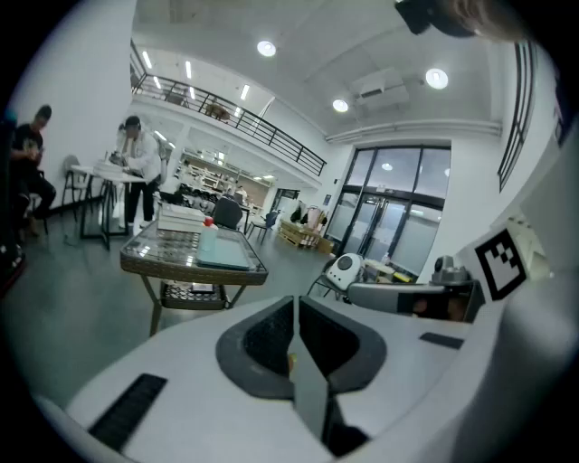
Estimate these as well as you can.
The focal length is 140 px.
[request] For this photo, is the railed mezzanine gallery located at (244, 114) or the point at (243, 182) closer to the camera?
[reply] the railed mezzanine gallery located at (244, 114)
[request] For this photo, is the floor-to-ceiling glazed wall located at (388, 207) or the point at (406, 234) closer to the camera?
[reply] the point at (406, 234)
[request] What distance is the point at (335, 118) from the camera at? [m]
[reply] about 4.277 meters
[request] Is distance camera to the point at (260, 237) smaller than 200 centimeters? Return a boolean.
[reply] false
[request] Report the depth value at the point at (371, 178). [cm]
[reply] about 424.4 centimeters
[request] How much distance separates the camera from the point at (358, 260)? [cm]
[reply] about 140.1 centimeters
